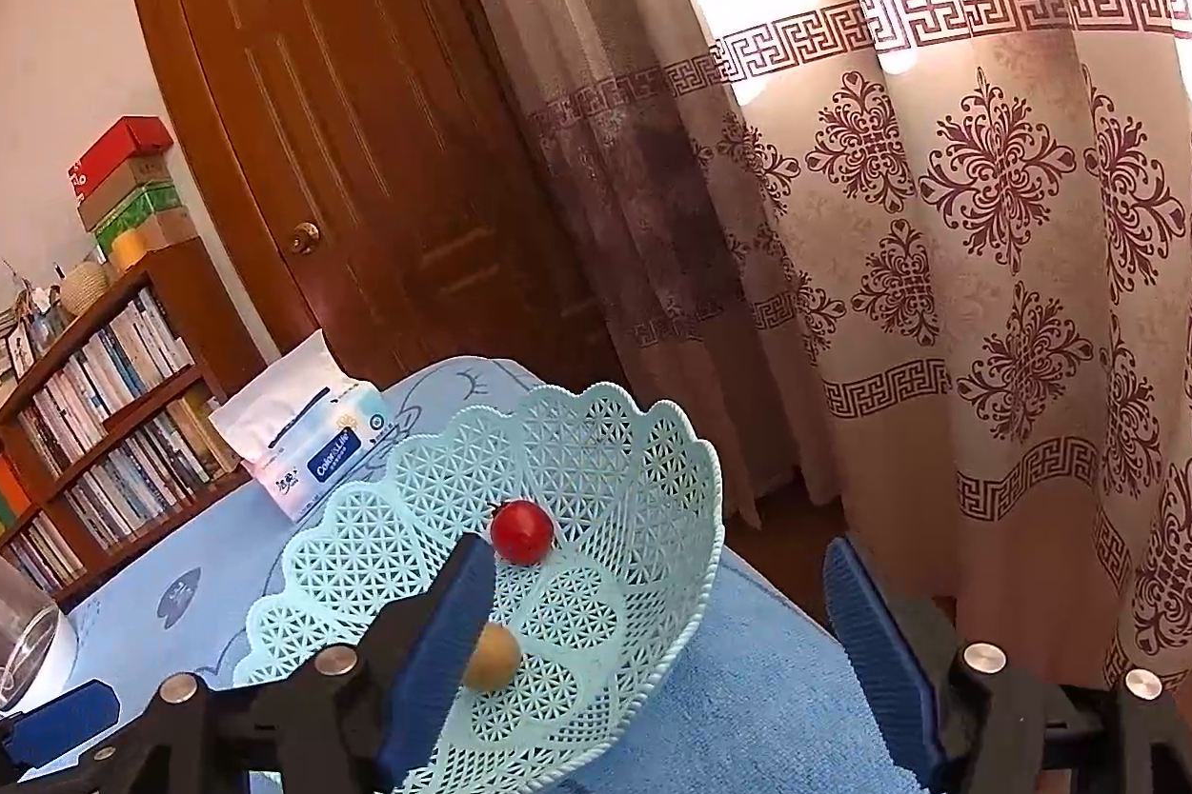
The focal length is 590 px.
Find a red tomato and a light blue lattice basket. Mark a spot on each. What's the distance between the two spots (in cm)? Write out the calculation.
Red tomato: at (520, 527), depth ≈ 25.4 cm
Light blue lattice basket: at (626, 485), depth ≈ 25.6 cm
Offset in the image plane ≈ 5.2 cm
Depth offset = 25.6 - 25.4 = 0.2 cm
Total distance = √(offset in the image plane² + depth offset²) = √(5.2² + 0.2²) = 5.2 cm
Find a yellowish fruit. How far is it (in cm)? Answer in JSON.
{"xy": [494, 661], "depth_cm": 19.6}
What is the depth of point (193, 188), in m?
1.005
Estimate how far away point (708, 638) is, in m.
0.200
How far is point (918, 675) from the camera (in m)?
0.070
